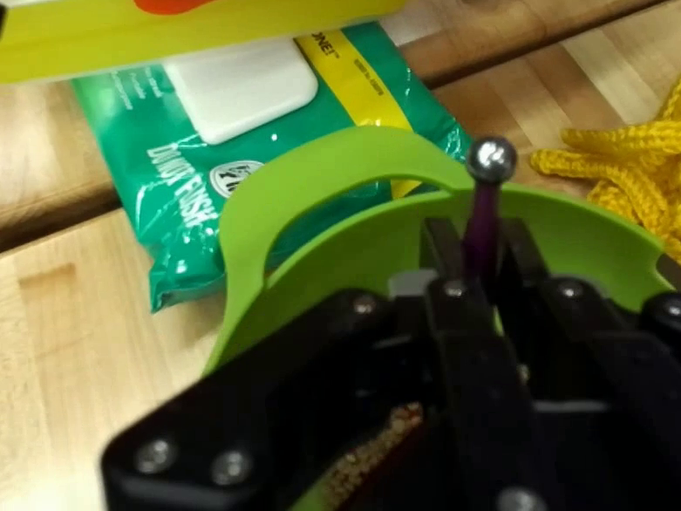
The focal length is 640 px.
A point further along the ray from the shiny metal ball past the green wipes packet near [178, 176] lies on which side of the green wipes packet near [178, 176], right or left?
left
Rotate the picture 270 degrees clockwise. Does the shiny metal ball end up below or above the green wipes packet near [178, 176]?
above
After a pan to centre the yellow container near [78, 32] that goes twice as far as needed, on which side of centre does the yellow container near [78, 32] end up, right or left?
right
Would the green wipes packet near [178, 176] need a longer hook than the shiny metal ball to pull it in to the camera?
yes
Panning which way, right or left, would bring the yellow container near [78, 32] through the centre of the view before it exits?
left
